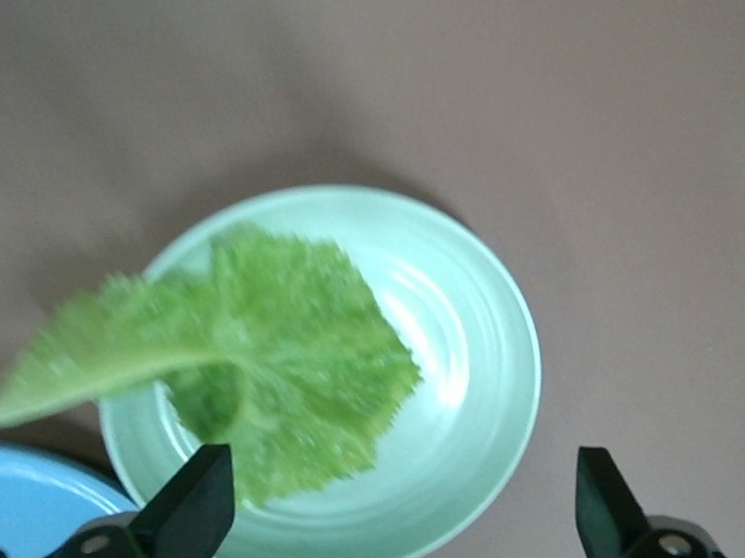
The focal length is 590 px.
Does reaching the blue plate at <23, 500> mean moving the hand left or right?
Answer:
left
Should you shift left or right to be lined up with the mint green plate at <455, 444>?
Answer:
right
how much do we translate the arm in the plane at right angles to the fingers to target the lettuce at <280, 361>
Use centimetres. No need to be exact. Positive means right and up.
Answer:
(-6, 1)
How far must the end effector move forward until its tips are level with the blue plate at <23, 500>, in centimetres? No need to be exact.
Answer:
10
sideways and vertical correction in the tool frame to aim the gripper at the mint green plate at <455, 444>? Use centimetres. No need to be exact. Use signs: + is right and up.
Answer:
(2, -5)
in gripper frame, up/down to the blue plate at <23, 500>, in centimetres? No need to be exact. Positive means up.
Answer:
-6
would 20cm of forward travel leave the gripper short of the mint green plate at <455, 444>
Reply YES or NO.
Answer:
NO
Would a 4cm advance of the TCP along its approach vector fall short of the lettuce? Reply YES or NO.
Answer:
YES
